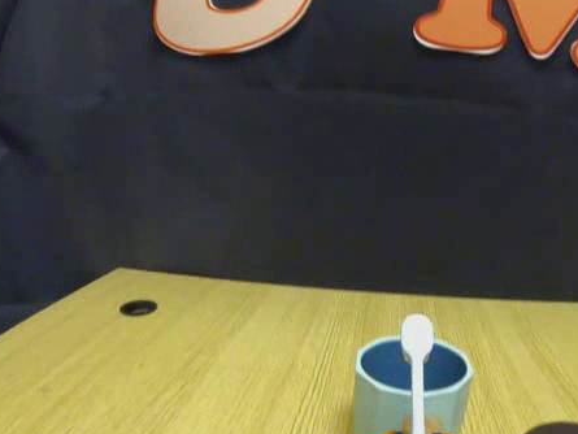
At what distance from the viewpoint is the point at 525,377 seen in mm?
362

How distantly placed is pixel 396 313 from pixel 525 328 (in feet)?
0.611

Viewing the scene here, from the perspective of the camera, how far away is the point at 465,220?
0.587 m

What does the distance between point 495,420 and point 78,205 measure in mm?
770

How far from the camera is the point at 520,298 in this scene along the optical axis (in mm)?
598

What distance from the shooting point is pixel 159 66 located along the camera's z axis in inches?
24.86

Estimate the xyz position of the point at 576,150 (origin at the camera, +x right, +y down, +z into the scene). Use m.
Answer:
(0.424, -0.130, 0.515)

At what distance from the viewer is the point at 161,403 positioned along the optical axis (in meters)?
0.360

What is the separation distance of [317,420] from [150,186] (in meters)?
0.520

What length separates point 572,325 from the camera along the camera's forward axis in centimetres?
47.5

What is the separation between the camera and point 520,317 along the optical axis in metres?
0.520

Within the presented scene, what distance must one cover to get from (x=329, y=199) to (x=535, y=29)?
1.403 feet

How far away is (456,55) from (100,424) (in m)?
0.660

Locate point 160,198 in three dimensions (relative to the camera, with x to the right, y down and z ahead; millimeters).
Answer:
(-225, -40, 696)

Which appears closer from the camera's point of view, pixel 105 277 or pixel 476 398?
pixel 476 398

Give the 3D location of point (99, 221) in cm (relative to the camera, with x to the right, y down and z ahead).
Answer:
(-36.4, 0.0, 73.2)

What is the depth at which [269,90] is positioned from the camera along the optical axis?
598 mm

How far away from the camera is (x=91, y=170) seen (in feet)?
2.317

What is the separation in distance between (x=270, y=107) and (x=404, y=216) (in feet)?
0.905

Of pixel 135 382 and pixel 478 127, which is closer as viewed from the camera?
pixel 135 382
